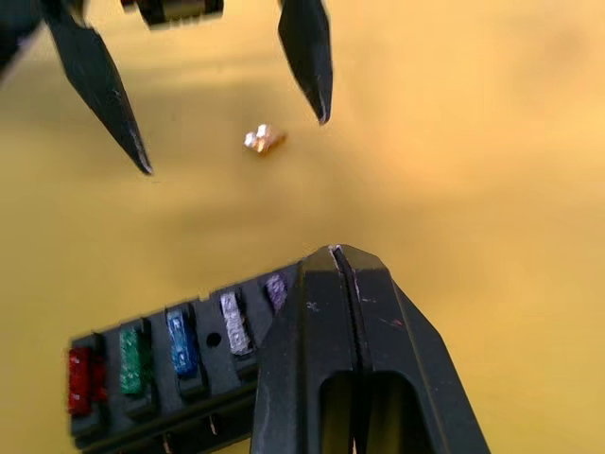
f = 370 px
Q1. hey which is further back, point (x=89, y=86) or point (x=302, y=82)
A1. point (x=302, y=82)

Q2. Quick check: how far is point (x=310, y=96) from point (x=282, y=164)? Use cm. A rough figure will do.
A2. 4

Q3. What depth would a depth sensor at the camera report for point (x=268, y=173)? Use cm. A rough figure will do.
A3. 17

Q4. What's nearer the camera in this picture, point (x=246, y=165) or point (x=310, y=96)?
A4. point (x=310, y=96)

